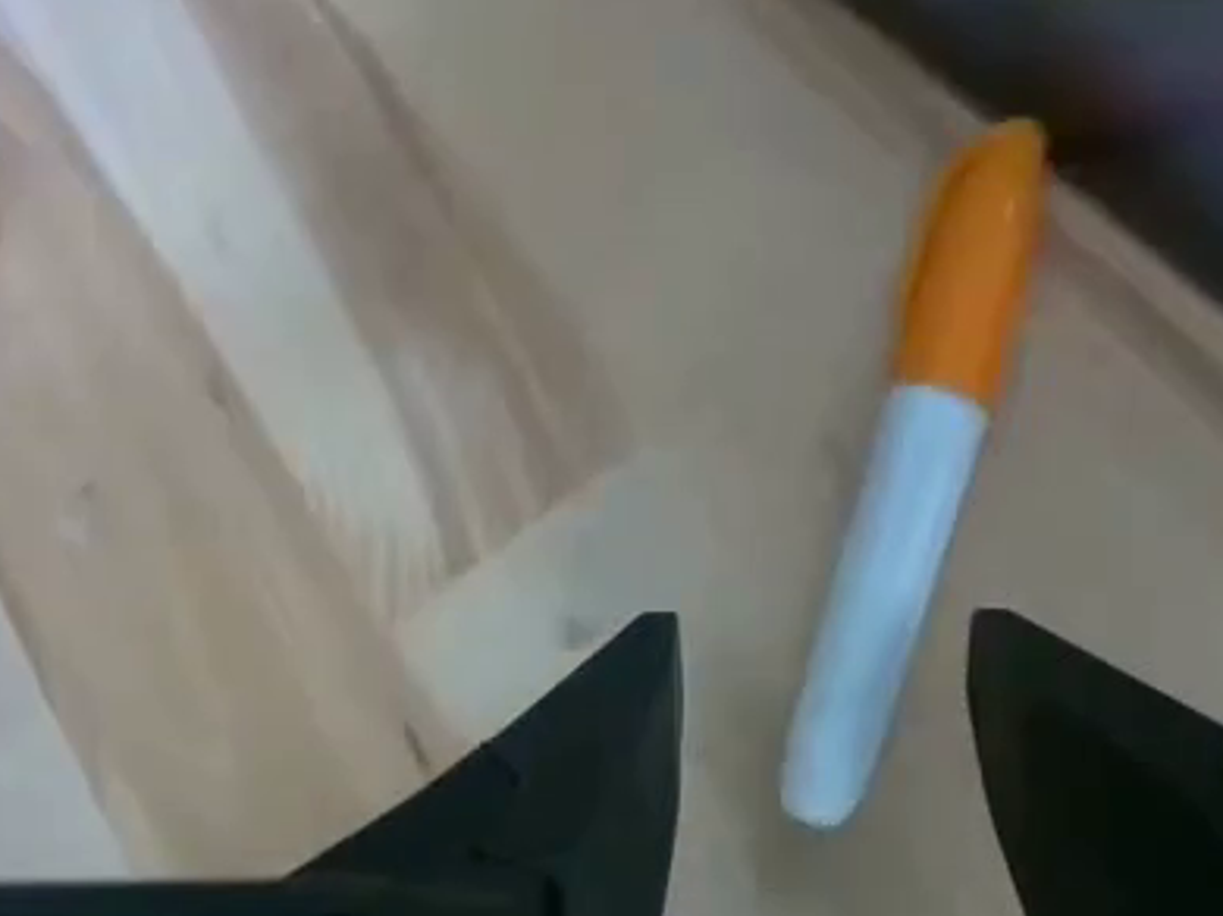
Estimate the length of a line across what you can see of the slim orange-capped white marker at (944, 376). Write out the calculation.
Real span ~ 8.7 cm
Opposite edges: (832, 825), (1009, 119)
Span in the image = sqrt((1009 - 832)**2 + (825 - 119)**2) = 728 px
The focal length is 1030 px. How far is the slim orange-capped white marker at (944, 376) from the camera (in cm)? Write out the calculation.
Depth = focal length * real span / span in the image = 1030 * 8.7 / 728 = 12.3 cm
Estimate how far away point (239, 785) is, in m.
0.129
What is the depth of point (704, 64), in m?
0.149
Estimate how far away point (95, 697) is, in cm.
13.5
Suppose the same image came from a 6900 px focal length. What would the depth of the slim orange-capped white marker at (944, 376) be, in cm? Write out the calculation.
Depth = focal length * real span / span in the image = 6900 * 8.7 / 728 = 82.5 cm
